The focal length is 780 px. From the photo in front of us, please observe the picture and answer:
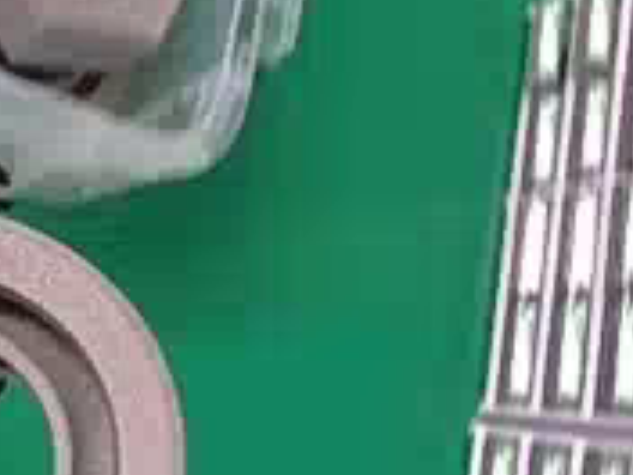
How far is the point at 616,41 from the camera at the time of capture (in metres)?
0.550

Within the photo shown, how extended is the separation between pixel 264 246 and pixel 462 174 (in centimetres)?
18.2

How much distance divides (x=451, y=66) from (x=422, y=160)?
0.080 meters

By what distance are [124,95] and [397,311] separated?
24.5cm

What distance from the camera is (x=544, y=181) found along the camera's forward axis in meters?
0.572

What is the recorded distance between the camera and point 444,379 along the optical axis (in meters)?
0.551

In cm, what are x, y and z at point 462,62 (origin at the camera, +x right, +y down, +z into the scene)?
(11.0, -13.1, 59.3)

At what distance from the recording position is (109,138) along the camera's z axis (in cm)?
28.2

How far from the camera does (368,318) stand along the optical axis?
519mm

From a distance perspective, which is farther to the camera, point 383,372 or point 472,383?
point 472,383

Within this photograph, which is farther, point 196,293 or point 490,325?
point 490,325

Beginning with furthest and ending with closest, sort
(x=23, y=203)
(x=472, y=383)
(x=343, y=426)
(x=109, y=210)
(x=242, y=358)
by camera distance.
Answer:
(x=472, y=383)
(x=343, y=426)
(x=242, y=358)
(x=109, y=210)
(x=23, y=203)

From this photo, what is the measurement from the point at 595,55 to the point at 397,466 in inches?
12.64

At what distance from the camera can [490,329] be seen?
581mm

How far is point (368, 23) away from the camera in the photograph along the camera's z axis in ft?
1.792

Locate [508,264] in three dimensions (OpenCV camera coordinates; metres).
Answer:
(0.143, 0.020, 0.576)

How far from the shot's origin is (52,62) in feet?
1.128

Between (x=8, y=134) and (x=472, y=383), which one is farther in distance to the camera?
(x=472, y=383)

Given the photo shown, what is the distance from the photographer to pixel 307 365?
1.600 feet

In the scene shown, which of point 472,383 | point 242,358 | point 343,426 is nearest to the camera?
point 242,358

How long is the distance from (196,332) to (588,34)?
355 mm

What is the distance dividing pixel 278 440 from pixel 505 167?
283 mm

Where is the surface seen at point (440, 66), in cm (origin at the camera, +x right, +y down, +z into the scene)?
(9.1, -12.5, 58.0)
